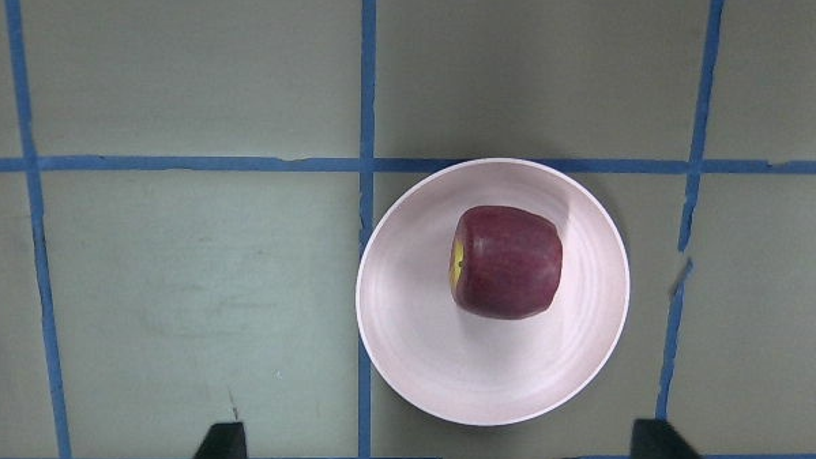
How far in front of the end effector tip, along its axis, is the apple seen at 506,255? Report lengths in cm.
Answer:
Approximately 24.7 cm.
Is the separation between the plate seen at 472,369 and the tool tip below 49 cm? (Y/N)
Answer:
Y
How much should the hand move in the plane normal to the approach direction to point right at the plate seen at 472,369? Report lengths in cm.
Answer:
Move the gripper 4.4 cm right and 10.0 cm down.
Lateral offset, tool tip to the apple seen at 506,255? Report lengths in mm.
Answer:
About 55 mm right.
